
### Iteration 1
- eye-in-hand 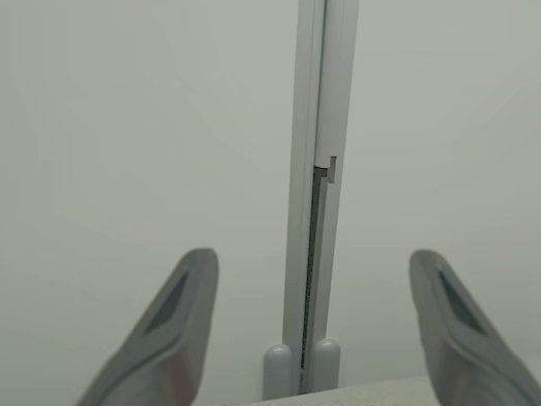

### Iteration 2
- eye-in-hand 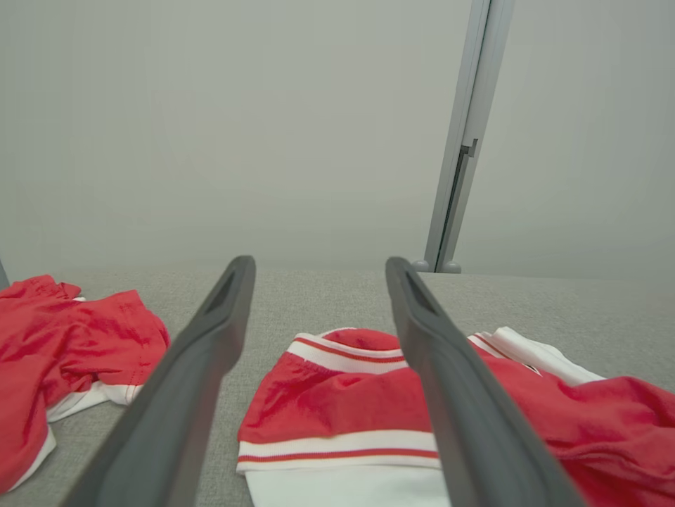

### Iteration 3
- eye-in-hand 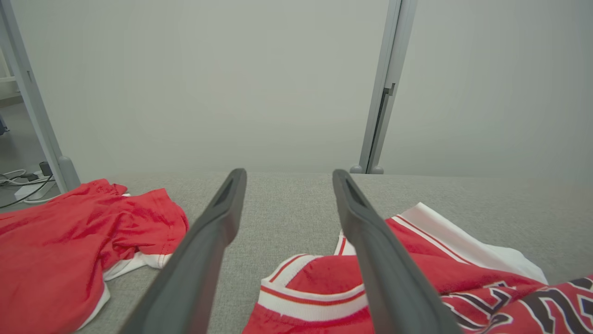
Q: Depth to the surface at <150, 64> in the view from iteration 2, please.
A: Roughly 56.8 cm.
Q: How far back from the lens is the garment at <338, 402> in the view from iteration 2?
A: Roughly 21.9 cm.
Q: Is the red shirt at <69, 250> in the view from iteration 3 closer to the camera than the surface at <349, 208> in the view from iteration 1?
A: Yes.
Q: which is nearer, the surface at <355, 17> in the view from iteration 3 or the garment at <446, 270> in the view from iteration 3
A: The garment at <446, 270> in the view from iteration 3.
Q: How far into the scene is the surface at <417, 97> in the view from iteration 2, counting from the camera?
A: Roughly 61.0 cm.
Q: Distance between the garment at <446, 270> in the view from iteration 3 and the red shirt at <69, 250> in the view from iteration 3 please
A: Roughly 35.0 cm.
